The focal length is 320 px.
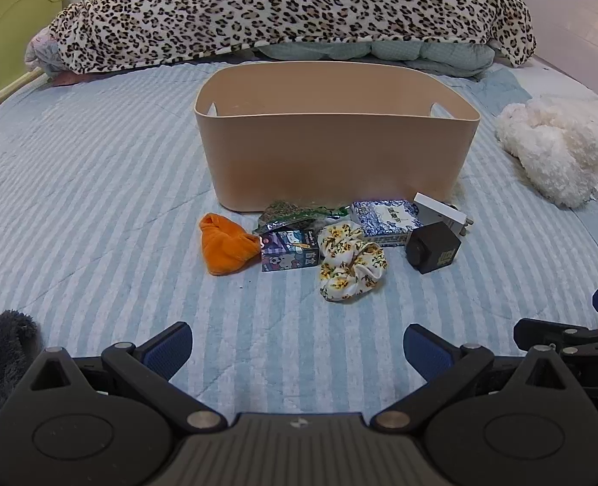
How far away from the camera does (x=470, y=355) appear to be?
8.4cm

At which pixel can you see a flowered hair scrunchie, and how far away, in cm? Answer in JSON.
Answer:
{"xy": [353, 265], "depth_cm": 26.5}

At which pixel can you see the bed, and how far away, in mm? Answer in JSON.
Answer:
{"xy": [83, 191], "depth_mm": 358}

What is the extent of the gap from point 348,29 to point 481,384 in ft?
2.69

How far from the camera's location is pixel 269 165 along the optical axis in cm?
28.7

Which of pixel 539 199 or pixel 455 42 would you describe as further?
pixel 455 42

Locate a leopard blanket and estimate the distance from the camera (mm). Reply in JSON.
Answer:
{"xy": [281, 10], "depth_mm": 629}

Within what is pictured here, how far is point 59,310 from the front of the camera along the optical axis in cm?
23.9

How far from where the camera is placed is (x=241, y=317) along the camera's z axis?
253 mm

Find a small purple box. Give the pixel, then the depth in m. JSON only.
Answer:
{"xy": [290, 250], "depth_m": 0.271}

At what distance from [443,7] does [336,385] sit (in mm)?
873

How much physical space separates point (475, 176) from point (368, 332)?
297 millimetres

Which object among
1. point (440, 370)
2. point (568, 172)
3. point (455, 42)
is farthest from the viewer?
point (455, 42)

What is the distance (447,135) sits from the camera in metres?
0.27

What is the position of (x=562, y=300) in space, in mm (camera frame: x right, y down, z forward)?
(291, 62, 264)

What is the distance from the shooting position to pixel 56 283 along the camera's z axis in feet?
0.85

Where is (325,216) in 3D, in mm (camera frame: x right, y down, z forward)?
(24, -25, 300)

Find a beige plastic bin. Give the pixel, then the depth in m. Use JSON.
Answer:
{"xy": [333, 157], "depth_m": 0.284}

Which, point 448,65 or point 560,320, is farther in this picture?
point 448,65

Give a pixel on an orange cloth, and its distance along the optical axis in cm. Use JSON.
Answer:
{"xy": [224, 245], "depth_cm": 27.5}

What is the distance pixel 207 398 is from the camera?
0.21 m

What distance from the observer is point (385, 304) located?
0.27 metres

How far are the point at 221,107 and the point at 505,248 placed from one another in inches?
15.34
